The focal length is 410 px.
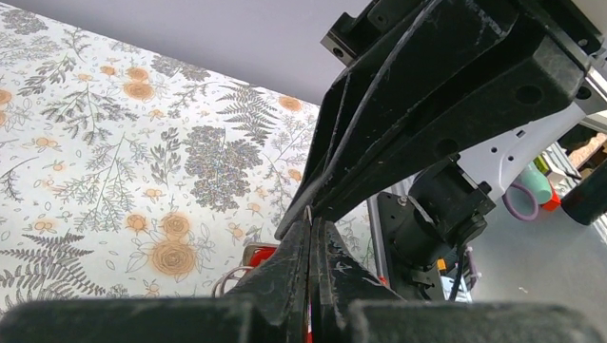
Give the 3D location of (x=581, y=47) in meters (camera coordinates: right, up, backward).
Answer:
(0.087, 0.039, -0.123)

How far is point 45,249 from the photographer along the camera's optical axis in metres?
0.377

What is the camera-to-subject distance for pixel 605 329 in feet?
1.857

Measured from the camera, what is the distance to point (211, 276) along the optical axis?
1.364 feet

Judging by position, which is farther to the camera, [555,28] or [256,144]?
[256,144]

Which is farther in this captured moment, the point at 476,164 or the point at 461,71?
the point at 476,164

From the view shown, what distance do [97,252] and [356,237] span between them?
297mm

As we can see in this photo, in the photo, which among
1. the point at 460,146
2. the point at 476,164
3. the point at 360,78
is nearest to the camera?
the point at 460,146

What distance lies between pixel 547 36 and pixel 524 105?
2.1 cm

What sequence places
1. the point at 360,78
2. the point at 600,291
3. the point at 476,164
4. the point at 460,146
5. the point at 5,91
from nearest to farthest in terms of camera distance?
the point at 460,146 < the point at 360,78 < the point at 476,164 < the point at 5,91 < the point at 600,291

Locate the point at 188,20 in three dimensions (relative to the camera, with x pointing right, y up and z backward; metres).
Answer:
(-0.182, 0.241, -0.661)

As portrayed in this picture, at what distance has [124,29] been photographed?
2.198ft

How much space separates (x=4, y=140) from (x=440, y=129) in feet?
1.572

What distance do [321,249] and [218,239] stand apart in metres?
0.360

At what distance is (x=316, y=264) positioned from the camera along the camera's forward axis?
0.097 meters

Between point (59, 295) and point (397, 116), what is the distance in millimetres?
343

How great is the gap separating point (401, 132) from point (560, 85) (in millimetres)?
52

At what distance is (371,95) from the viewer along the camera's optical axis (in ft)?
0.463

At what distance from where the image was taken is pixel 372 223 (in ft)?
1.826

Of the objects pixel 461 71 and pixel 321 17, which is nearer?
pixel 461 71

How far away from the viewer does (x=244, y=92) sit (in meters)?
0.674

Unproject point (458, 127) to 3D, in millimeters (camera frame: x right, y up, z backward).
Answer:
(53, 15, -137)

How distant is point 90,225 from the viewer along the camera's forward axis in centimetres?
41.0
